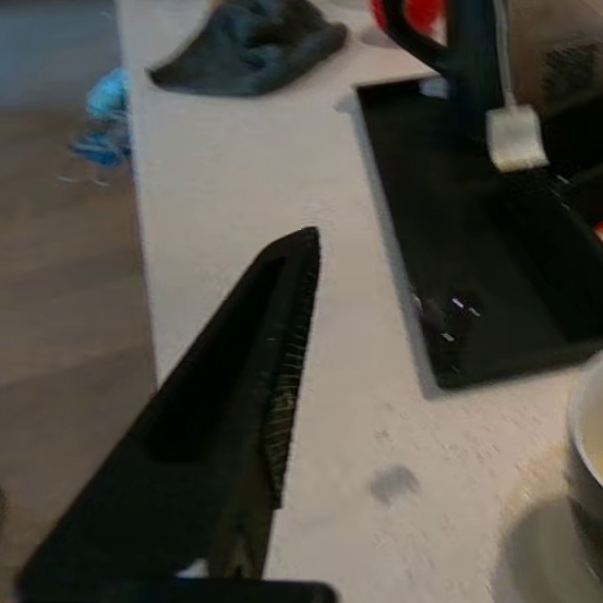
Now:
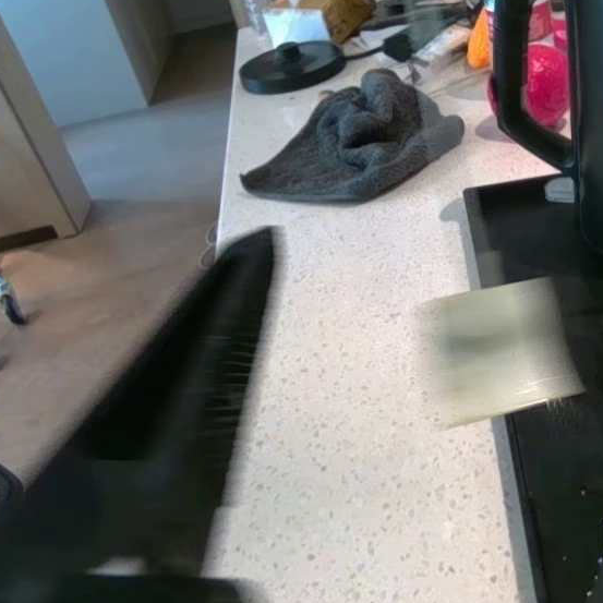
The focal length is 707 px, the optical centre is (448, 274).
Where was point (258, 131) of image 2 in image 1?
[151, 30]
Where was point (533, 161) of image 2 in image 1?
[410, 64]
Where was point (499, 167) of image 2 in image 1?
[381, 68]
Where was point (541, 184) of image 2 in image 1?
[417, 83]
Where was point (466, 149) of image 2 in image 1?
[350, 53]
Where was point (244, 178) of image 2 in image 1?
[151, 73]
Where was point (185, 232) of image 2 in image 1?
[38, 142]
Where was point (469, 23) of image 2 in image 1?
out of view
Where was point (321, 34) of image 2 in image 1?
out of view
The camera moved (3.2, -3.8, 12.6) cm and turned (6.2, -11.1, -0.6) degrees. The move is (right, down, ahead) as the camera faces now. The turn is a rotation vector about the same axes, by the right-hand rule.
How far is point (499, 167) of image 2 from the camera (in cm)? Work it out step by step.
In image 1: (381, 68)
Lens distortion: small
Corrected for the turn = (381, 68) rotated by (-6.2, 11.1, 0.6) degrees = (520, 149)
Disparity in x = 520 - 499 = 21 px
Pixels from centre = 520 - 448 = 72 px
Depth = (focal length · move right - pixels from centre · move ahead) / disparity = (707 · 3.2 - 72 · 12.6) / 21 = (2262.4 - 907.2) / 21 = 1355.2 / 21 = 64.5 cm
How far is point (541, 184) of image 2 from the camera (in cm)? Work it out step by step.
In image 1: (417, 83)
Lens distortion: small
Corrected for the turn = (417, 83) rotated by (-6.2, 11.1, 0.6) degrees = (556, 162)
Disparity in y = 162 - 184 = -22 px
Pixels from centre = 162 - 274 = -112 px
Depth = (focal length · move down - pixels from centre · move ahead) / disparity = (707 · (-3.8) - (-112) · 12.6) / (-22) = (-2686.6 - (-1411.2)) / (-22) = -1275.4 / (-22) = 58.0 cm
